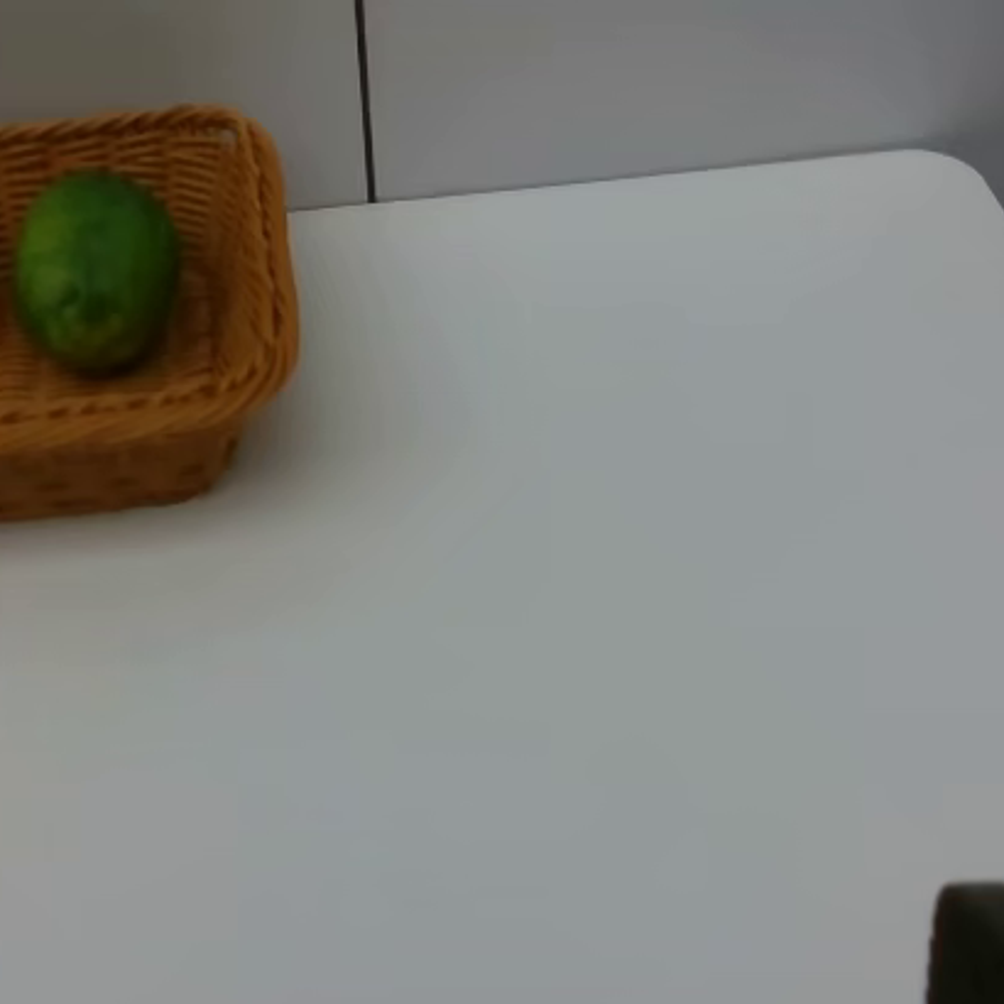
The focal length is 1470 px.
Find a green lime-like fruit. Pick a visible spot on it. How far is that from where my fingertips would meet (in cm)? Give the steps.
Where the fingertips would meet: pixel (448, 976), depth ≈ 12.0 cm
Green lime-like fruit: pixel (96, 263), depth ≈ 48.9 cm
Forward = object depth - fingertip depth = 48.9 - 12.0 = 36.9 cm
Right of the fingertips ≈ -10.2 cm
Down from the fingertips ≈ -14.1 cm
Distance = √(forward² + right² + down²) = √(36.9² + (-10.2)² + (-14.1)²) = 40.8 cm
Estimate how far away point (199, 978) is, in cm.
38.3
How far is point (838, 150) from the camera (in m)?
0.620
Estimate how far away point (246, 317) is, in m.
0.506
